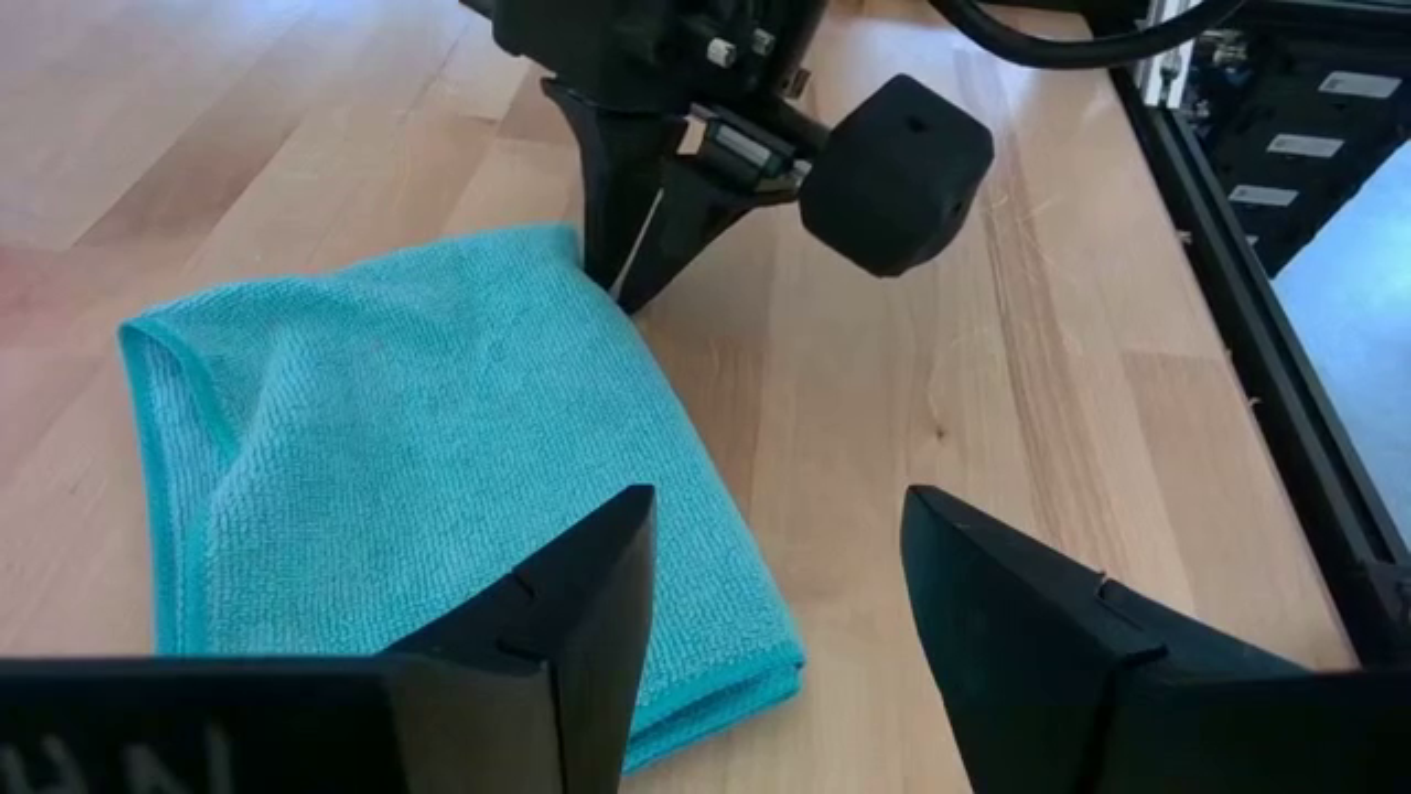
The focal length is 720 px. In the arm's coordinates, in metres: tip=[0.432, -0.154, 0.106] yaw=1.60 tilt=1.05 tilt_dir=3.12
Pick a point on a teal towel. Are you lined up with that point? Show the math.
Teal towel: pixel (404, 406)
Spot straight below the gripper: (716, 725)
Error right in the image ≈ -0.109 m
Error up in the image ≈ 0.103 m
Image right, in the arm's axes = (cos(yaw), sin(yaw)) = (cos(1.60), sin(1.60)) = (-0.029, 1.000)
Image up, in the arm's axes = (-sin(yaw), cos(yaw)) = (-1.000, -0.029)
Move = error right × image right + error up × image up = -0.109 × (-0.029, 1.000) + 0.103 × (-1.000, -0.029) = (-0.100, -0.112) m
Goal = tip + move = (0.432, -0.154) + (-0.100, -0.112) = (0.332, -0.266) m
Distance to move = √((-0.100)² + (-0.112)²) = 0.150 m
Lined up (within 0.02 m)? 0.150 ≥ 0.02, so no
